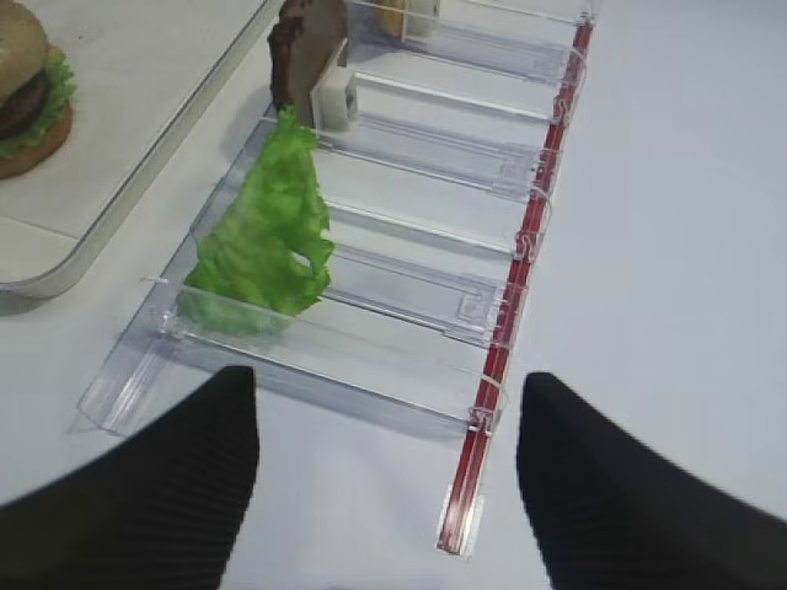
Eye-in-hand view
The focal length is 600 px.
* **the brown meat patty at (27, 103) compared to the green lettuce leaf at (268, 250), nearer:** the green lettuce leaf
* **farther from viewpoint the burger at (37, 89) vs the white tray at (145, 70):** the white tray
